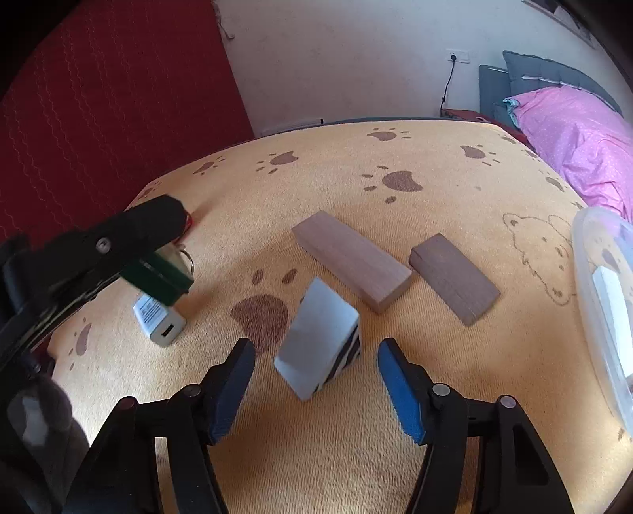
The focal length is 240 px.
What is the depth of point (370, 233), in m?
0.182
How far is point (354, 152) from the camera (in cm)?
27.7
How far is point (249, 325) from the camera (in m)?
0.152
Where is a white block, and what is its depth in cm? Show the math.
Position in the image: (321, 341)
Opposite edges: (291, 323), (344, 367)
Size in the image = √((344 - 291)² + (367 - 323)²) = 69 px
Physical size ≈ 3.4 cm
Distance from the camera = focal length × physical size / size in the image = 240 × 3.4 / 69 = 11.8 cm
